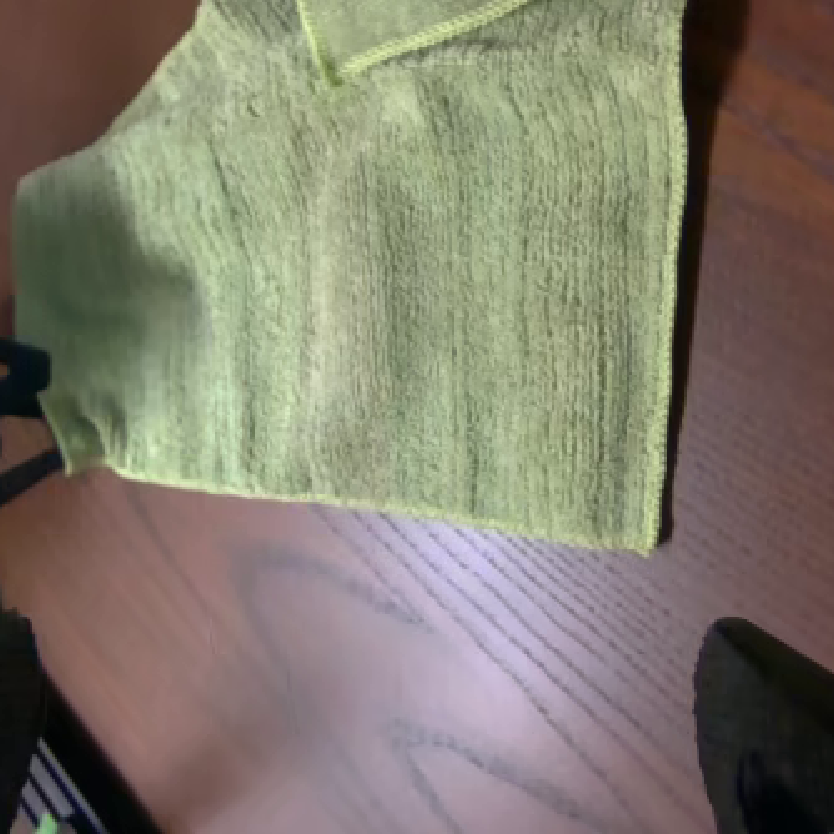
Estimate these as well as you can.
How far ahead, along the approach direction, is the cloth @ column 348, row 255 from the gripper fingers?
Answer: About 21 cm, forward only.
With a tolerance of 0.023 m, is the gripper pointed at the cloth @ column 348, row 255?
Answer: yes
